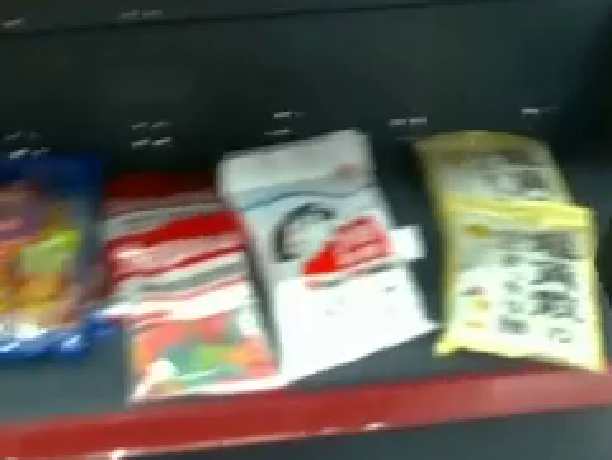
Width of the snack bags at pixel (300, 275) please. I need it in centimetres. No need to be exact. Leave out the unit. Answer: 12
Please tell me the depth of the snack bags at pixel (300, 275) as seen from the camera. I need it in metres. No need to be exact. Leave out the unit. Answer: 0.71
